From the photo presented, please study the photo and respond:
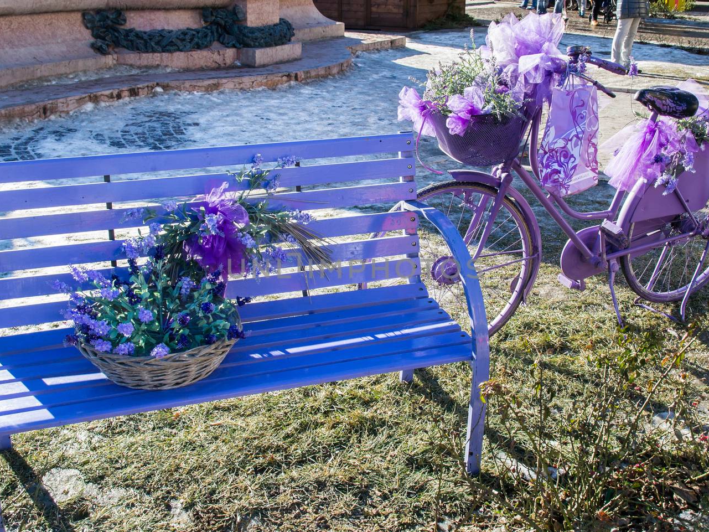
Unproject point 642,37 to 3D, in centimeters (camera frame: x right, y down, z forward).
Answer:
(576, -456, 1525)

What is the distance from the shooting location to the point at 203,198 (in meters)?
2.77

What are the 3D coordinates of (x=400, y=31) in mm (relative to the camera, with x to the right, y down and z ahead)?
(940, -4791, 15596)

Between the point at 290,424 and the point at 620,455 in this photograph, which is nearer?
the point at 620,455

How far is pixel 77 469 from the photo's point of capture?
2766 millimetres

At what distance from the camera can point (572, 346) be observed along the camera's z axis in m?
3.69

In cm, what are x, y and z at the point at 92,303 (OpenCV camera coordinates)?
(-85, 12, 248)

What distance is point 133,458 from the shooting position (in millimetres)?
2838

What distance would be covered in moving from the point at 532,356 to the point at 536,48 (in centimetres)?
139

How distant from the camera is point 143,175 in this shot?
5849 mm

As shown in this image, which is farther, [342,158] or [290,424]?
[342,158]

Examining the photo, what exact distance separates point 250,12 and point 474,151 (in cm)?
758

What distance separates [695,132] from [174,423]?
2.75 m

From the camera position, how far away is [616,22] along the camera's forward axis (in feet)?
60.7

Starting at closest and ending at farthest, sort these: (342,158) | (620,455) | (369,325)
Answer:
1. (620,455)
2. (369,325)
3. (342,158)

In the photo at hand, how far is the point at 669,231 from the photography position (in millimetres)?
3939

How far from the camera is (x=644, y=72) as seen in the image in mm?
11336

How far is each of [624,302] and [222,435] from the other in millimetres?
2371

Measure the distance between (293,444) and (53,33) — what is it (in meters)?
7.19

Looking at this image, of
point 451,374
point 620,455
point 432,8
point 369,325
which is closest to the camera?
point 620,455

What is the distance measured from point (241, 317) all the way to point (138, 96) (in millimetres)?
6186

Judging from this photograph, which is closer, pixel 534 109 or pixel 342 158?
pixel 534 109

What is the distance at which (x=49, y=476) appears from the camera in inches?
107
